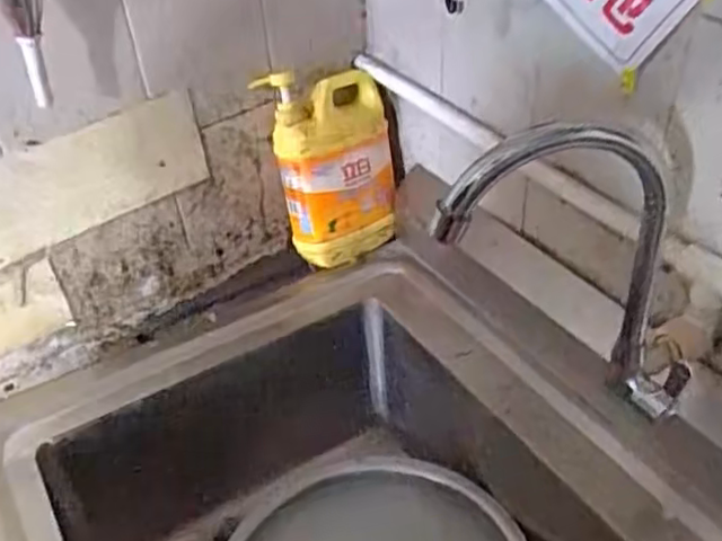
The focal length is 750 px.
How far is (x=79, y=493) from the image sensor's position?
2.724 feet

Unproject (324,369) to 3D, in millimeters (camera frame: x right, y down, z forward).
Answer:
(-45, 122, 927)

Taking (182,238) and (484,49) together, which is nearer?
(484,49)

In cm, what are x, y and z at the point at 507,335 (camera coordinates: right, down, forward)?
(16.1, 7.1, 81.1)

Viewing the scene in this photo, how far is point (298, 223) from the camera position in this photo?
0.946 m

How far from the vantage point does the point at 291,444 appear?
93.9 cm

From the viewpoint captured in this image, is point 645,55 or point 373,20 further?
point 373,20

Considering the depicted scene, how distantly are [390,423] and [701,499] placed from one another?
0.387 metres

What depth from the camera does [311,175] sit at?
0.926 metres

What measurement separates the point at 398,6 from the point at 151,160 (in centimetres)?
34.1

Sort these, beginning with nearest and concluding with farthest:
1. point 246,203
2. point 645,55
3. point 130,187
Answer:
1. point 645,55
2. point 130,187
3. point 246,203

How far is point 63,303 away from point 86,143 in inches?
7.54

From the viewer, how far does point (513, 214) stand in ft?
2.672

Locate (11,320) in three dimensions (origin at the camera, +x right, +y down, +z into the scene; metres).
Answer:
(-0.380, 0.055, 0.835)

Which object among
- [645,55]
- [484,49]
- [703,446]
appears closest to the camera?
[645,55]

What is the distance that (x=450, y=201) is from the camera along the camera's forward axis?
1.442 feet

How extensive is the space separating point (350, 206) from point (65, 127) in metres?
0.337

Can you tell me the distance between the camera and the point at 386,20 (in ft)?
3.009

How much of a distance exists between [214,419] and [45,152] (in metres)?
0.355

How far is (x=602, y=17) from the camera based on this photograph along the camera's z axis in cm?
57.4

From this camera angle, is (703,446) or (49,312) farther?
(49,312)

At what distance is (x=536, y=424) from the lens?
749mm

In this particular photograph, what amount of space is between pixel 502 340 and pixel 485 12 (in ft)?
1.126
